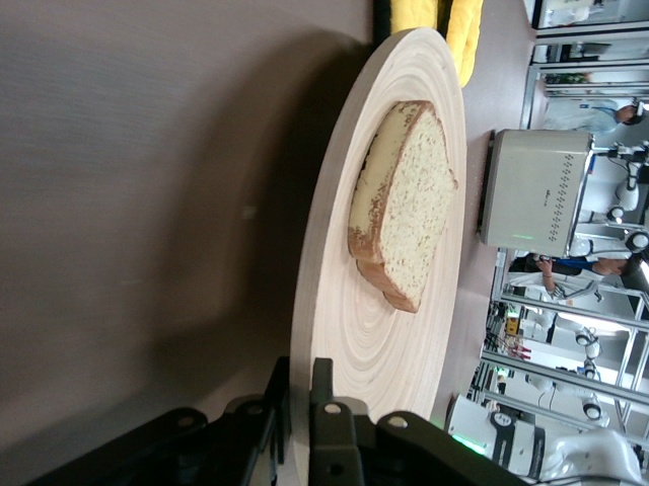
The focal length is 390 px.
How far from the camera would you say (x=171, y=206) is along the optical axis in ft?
0.433

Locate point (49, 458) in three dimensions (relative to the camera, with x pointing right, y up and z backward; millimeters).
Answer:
(-78, -59, -110)

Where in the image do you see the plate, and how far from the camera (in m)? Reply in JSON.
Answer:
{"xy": [345, 335], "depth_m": 0.192}

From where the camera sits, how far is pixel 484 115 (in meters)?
0.676

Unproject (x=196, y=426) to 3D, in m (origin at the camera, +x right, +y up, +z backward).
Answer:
(-0.037, -0.050, -0.109)

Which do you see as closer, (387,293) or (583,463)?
(387,293)

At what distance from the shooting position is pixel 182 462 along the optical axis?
0.107m

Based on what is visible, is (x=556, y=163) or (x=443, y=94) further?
(x=556, y=163)

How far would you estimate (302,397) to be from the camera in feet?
0.422

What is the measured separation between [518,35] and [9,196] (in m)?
1.109

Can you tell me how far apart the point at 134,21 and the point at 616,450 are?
1.112 metres

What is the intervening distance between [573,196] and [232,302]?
75.5cm

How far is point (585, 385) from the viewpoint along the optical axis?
1.451 meters

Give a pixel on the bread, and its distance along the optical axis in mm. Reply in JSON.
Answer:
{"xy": [405, 203], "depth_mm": 191}

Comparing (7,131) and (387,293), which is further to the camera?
(387,293)

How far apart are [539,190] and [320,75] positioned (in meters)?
0.689

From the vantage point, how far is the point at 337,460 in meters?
0.089

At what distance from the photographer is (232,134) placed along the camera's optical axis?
152mm

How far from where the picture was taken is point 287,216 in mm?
193
